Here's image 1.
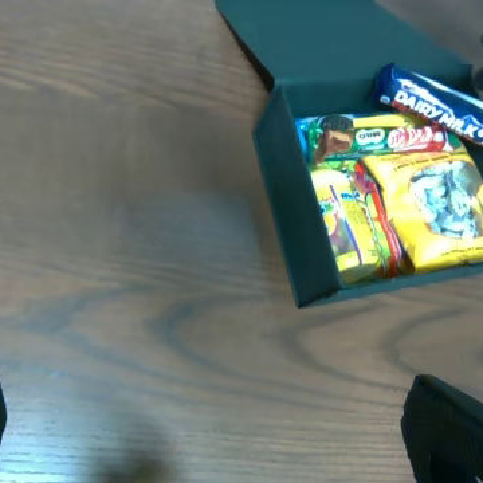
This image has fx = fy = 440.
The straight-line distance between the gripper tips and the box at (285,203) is 310 millimeters.
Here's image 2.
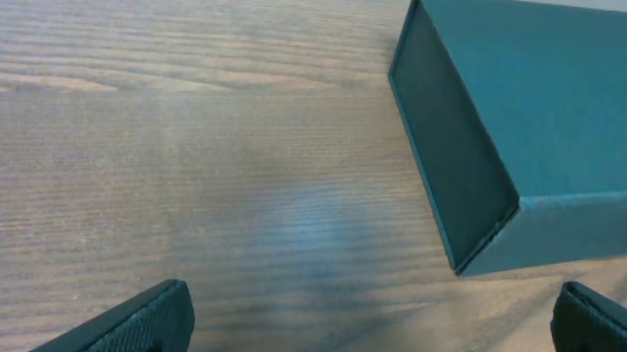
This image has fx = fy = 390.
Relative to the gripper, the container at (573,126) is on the right.
